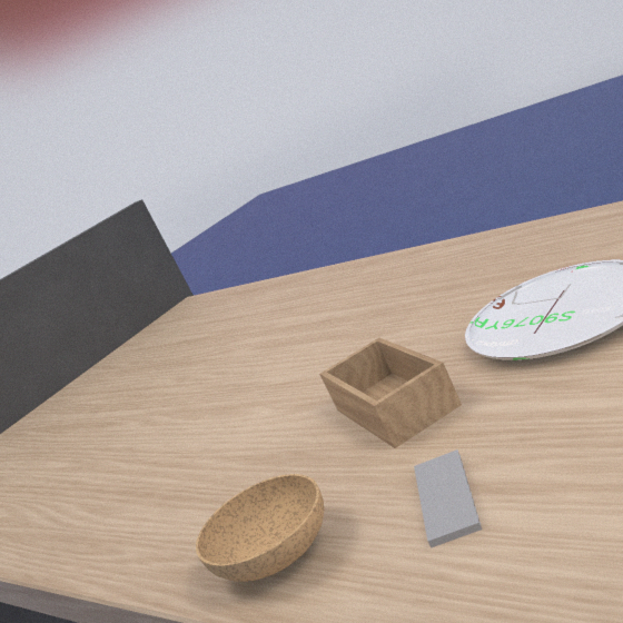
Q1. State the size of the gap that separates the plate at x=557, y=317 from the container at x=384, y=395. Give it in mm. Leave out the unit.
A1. 40

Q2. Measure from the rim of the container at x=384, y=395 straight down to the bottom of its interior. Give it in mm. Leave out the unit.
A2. 30

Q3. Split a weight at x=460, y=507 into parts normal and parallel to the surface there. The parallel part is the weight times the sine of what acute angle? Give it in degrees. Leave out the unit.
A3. 0

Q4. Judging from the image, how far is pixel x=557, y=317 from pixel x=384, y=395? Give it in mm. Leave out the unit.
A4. 140

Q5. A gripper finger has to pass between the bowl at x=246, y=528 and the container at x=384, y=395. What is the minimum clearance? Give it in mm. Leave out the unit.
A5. 66

